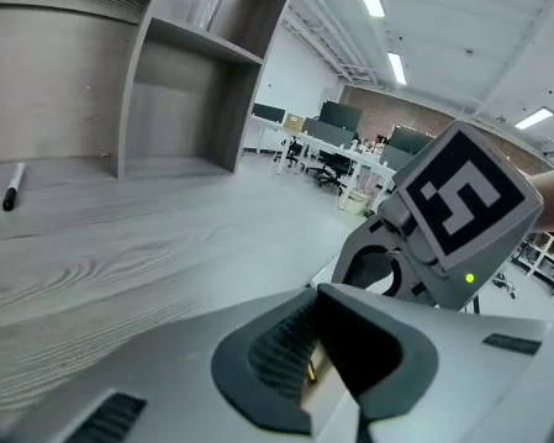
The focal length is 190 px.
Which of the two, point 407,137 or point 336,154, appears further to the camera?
point 336,154

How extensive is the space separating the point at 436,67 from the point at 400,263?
4.112m

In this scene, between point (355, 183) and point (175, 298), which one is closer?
point (175, 298)

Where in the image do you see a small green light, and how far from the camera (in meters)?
(468, 278), 0.065 meters

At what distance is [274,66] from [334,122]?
199.5 centimetres

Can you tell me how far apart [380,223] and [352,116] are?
244.7 centimetres

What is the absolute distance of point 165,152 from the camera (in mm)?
428

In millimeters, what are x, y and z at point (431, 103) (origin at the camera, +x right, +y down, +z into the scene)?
(3524, -2693, 2831)

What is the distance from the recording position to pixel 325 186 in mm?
3054

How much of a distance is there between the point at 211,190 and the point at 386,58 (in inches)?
163.98

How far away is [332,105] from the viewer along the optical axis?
2139 mm

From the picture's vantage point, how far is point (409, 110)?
3.230 metres

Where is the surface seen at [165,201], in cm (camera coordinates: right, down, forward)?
(-17.2, -2.6, 27.5)

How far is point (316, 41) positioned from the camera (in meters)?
2.591

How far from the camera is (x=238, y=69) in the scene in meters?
0.372

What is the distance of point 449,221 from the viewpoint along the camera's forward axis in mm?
74

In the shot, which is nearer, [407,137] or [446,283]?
[446,283]

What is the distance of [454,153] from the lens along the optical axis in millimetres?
68
